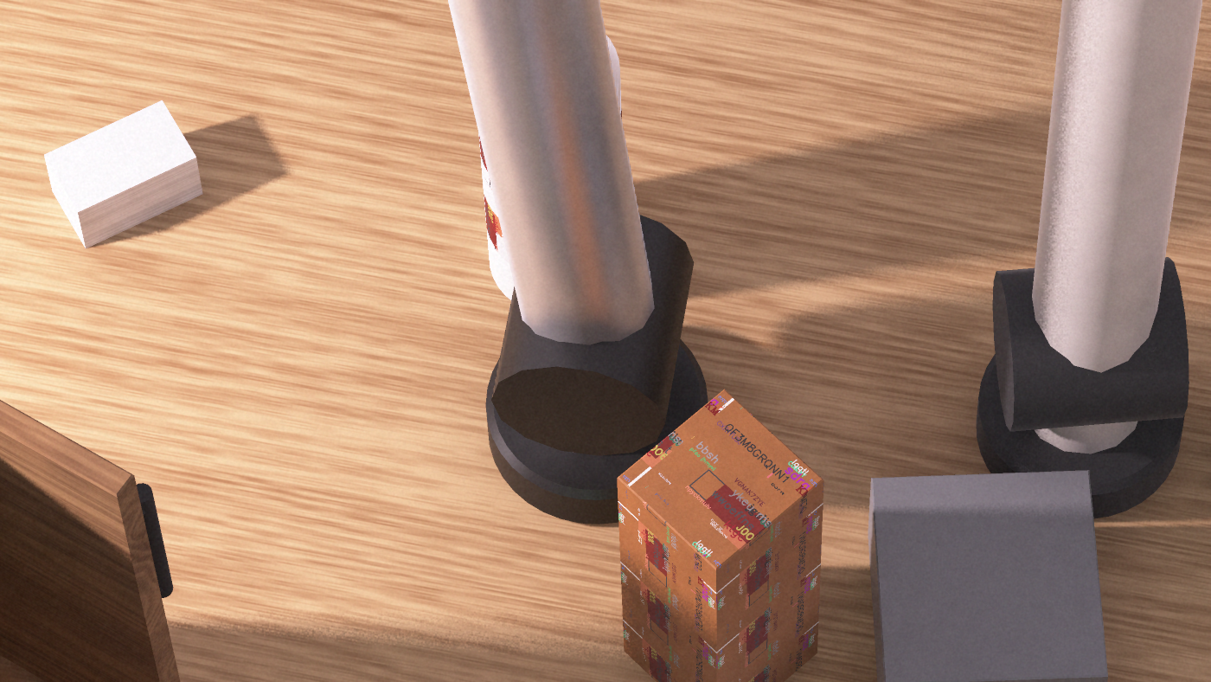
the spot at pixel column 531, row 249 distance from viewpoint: 2.4 m
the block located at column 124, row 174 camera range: 2.6 m
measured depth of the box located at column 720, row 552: 2.3 m
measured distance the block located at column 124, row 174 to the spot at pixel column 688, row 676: 0.4 m
